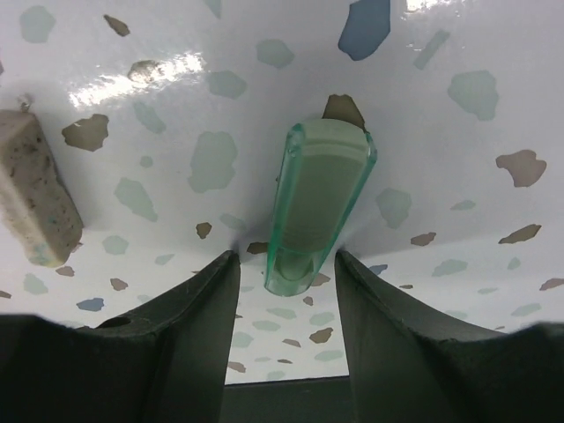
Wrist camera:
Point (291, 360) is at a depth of 0.230 metres.
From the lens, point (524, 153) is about 0.111 metres away.
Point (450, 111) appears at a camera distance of 0.102 metres.
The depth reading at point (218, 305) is 0.109 metres.
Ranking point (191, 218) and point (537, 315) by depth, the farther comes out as point (537, 315).
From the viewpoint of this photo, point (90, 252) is 0.155 metres away.
